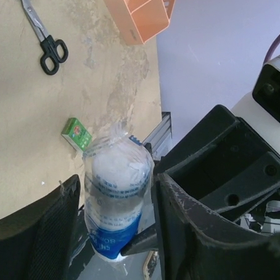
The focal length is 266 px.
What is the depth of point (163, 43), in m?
0.816
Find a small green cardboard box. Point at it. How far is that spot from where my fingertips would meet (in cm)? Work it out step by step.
Where the fingertips would meet: at (121, 179), depth ~ 14.8 cm
Small green cardboard box: at (76, 134), depth ~ 43.9 cm
Ahead = object depth - fingertip depth = 43.9 - 14.8 = 29.1 cm
Right of the fingertips ~ -9.0 cm
Down from the fingertips ~ -2.6 cm
Straight-line distance = sqrt(ahead**2 + right**2 + down**2) = sqrt(29.1**2 + (-9.0)**2 + (-2.6)**2) = 30.6 cm
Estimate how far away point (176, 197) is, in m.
0.111
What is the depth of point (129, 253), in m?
0.169
